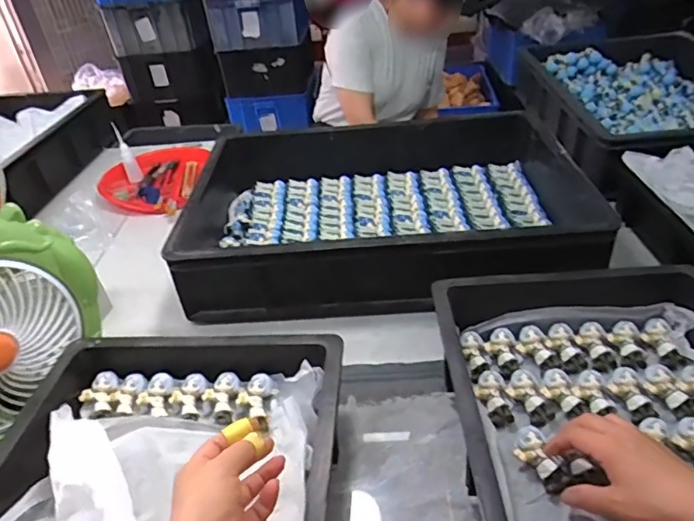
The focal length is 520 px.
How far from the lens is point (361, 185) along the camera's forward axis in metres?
0.930

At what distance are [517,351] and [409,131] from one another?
463 millimetres

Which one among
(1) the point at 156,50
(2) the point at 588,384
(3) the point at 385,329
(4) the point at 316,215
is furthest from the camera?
(1) the point at 156,50

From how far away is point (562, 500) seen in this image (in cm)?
45.4

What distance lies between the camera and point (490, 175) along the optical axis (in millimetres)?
881

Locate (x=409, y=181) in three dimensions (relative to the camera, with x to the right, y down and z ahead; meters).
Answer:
(0.110, -0.139, 0.915)

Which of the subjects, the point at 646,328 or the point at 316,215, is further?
the point at 316,215

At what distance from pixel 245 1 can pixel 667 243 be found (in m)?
1.750

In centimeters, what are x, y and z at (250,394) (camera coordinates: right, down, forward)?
(-10.4, 14.5, 56.0)

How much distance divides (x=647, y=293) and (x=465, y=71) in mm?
1474

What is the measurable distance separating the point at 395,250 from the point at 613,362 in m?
0.274

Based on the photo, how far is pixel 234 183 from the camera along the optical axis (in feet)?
3.149

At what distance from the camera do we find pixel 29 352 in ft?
1.774

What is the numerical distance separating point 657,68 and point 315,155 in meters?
0.618

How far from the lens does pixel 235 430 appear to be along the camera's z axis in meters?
0.421

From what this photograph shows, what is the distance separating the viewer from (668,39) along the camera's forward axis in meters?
0.833

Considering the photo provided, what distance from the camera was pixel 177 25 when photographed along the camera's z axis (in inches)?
81.46

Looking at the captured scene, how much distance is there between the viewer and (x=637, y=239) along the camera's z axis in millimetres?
697

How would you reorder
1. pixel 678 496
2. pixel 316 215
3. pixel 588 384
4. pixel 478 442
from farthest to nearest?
pixel 316 215
pixel 588 384
pixel 478 442
pixel 678 496

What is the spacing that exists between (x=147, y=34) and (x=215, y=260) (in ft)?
5.956

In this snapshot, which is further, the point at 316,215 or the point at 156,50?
the point at 156,50

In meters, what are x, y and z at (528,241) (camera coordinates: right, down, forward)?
(0.212, -0.022, 0.605)

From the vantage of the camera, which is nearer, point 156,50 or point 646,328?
point 646,328
